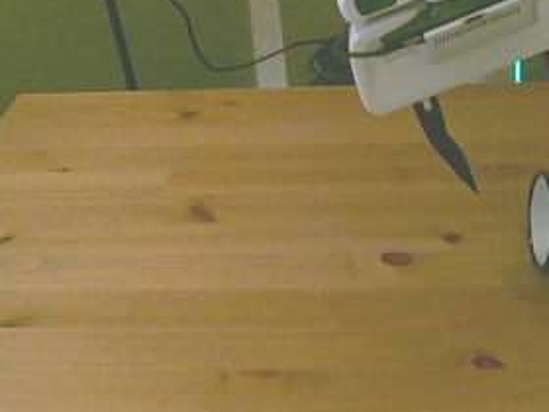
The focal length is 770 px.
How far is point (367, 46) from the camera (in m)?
0.58
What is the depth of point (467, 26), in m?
0.58
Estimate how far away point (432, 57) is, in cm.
58.7
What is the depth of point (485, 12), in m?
0.58
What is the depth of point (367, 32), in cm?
57.0
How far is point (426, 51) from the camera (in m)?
0.58
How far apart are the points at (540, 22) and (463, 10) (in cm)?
5.8
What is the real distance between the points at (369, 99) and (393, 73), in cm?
2.7
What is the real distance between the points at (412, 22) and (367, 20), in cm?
3.4
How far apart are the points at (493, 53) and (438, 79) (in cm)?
4.6
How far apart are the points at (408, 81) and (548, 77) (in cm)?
11.0
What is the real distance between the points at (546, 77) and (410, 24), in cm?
11.7
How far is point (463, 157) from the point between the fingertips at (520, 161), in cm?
5.2
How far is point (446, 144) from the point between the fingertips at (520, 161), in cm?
6.9
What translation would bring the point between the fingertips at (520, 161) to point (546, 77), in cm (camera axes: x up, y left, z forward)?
6.7, -1.1, -4.2
